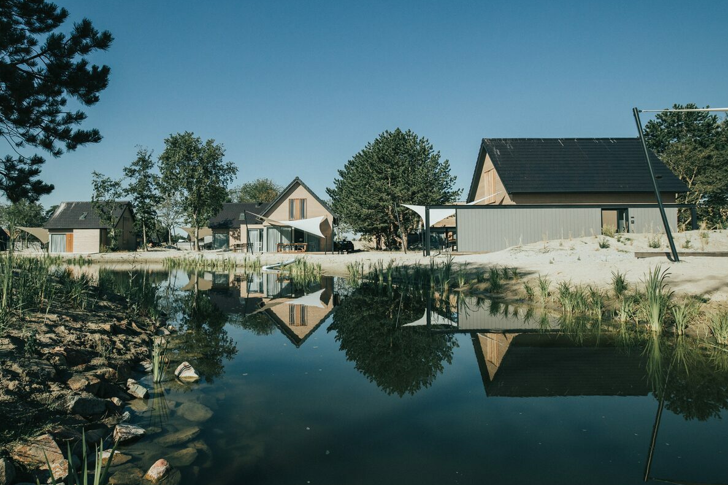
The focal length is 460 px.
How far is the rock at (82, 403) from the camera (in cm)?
350.2
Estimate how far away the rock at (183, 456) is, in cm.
296.1
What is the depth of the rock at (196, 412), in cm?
377.3
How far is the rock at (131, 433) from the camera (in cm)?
320.7
